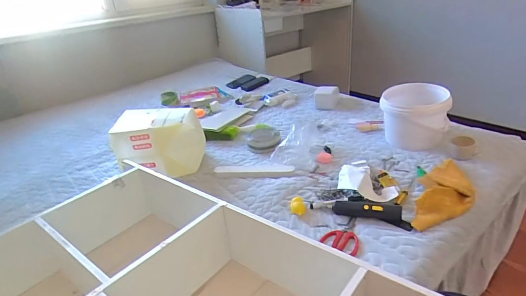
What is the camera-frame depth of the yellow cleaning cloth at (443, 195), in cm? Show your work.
Edge pixels: (410, 223), (472, 184)
Real span across the view ≈ 18.1 cm
Apparent span = √((472 − 410)² + (223 − 184)²) = 73 px
Focal length ≈ 340 px
Depth = focal length × real span / apparent span = 340 × 18.1 / 73 = 84.3 cm
